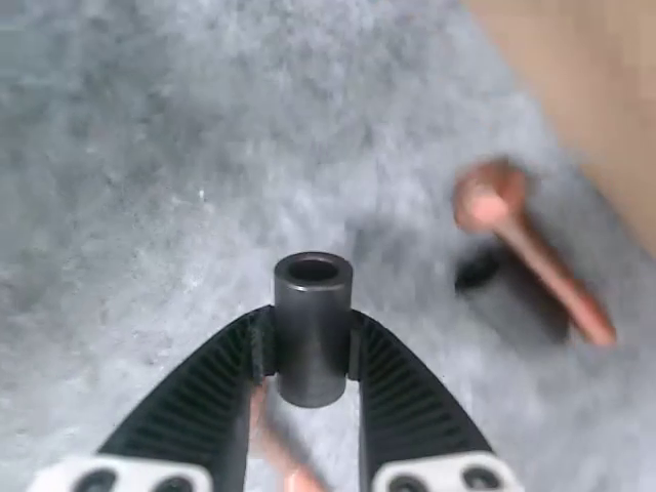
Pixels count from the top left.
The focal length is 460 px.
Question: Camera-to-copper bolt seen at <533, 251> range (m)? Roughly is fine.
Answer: 0.13

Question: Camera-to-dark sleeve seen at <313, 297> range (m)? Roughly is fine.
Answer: 0.11

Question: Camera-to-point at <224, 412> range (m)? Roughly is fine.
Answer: 0.09

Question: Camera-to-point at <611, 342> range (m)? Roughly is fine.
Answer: 0.14

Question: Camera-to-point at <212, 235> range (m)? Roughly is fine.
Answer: 0.14

